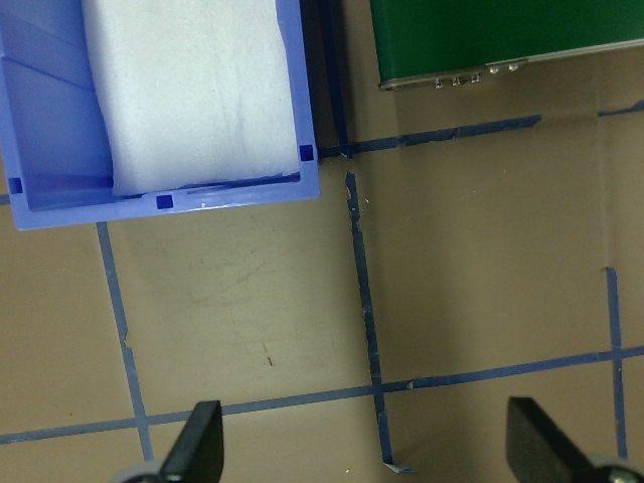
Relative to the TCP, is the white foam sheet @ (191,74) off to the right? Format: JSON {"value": false}
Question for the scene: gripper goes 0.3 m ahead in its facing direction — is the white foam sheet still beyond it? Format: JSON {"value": false}
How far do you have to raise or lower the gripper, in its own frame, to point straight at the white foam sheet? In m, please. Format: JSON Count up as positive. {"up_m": 0.172}
